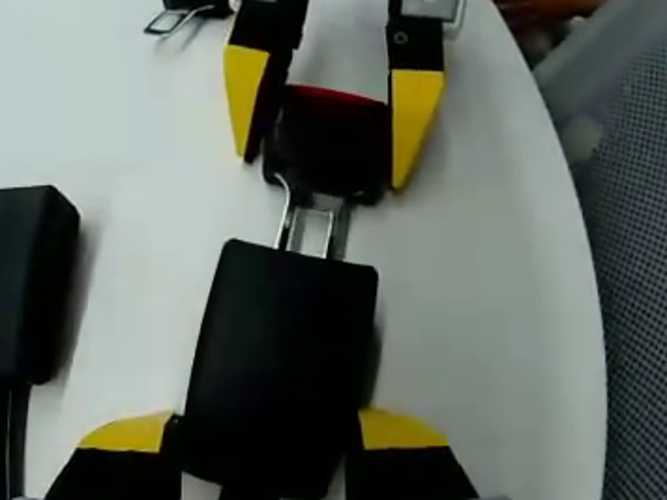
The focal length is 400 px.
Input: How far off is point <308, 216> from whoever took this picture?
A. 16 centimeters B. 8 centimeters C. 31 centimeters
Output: A
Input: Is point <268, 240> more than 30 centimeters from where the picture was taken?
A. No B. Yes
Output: A
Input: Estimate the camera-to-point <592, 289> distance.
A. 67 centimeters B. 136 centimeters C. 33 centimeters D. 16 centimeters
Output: D
